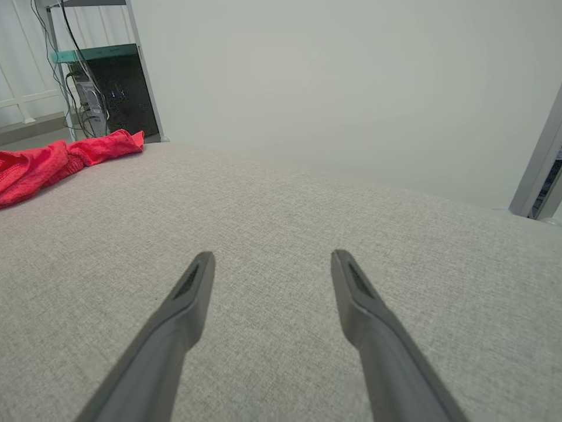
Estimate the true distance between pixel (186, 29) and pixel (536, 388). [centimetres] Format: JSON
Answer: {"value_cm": 87.8}
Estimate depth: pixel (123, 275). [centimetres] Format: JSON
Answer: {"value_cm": 19.7}
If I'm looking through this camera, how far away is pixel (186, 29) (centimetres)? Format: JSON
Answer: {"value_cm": 73.2}
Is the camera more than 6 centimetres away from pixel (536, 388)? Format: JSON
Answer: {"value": true}
